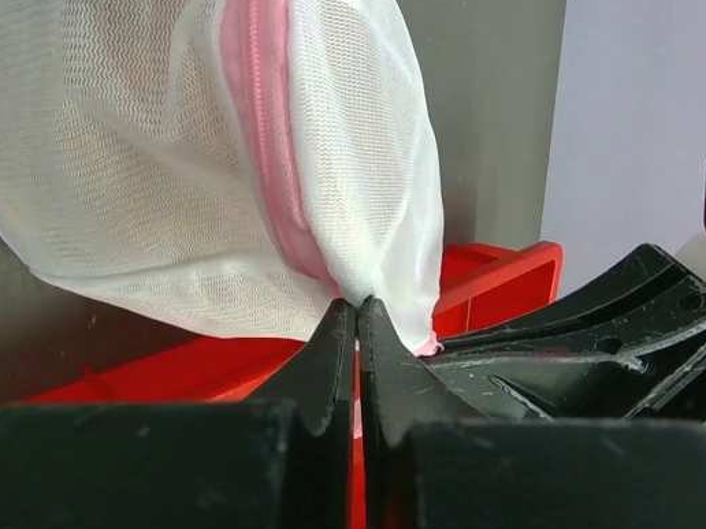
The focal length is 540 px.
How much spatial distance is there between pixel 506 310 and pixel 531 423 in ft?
1.526

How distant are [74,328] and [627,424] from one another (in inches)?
10.18

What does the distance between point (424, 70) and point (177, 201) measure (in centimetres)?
27.6

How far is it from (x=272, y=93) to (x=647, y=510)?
0.357 ft

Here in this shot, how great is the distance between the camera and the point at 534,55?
1.575 ft

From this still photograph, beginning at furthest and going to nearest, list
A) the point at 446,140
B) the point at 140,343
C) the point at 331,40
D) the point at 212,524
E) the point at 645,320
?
1. the point at 446,140
2. the point at 140,343
3. the point at 645,320
4. the point at 331,40
5. the point at 212,524

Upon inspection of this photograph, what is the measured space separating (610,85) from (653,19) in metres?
0.071

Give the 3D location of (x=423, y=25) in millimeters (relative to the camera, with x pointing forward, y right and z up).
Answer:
(360, 49, 165)

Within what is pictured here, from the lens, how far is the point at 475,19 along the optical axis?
40.1 centimetres

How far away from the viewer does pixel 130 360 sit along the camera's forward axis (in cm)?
27.1

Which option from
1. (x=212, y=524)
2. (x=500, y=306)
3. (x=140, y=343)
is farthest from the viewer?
(x=500, y=306)

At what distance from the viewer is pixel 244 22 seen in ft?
0.379

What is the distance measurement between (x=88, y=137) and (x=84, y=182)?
1.3cm

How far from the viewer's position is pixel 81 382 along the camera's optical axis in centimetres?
24.7

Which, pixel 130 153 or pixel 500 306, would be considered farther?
pixel 500 306

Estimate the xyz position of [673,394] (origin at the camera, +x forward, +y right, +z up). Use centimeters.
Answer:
(20.4, 12.3, -5.0)

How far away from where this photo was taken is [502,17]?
1.398ft

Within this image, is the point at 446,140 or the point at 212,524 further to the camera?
the point at 446,140

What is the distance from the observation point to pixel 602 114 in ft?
1.866

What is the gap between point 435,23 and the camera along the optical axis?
0.368 metres

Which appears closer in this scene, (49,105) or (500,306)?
(49,105)

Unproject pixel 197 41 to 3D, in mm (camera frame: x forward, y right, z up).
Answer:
(121, -36, 51)

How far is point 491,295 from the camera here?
1.596ft
